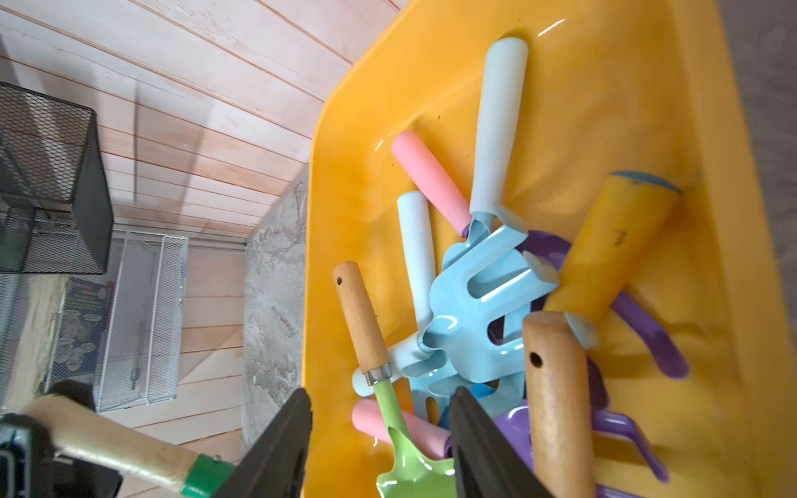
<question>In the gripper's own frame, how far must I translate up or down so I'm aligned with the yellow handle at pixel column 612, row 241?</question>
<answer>Up 3.7 cm</answer>
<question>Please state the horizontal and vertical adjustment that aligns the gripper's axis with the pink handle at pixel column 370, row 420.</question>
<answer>Left 1.1 cm, down 13.6 cm</answer>
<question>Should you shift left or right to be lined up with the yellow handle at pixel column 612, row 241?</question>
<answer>Right</answer>
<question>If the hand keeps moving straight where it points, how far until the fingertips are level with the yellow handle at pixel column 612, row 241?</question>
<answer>Approx. 4.4 cm</answer>
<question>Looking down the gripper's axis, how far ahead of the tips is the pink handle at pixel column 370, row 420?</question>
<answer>Approx. 8.3 cm</answer>
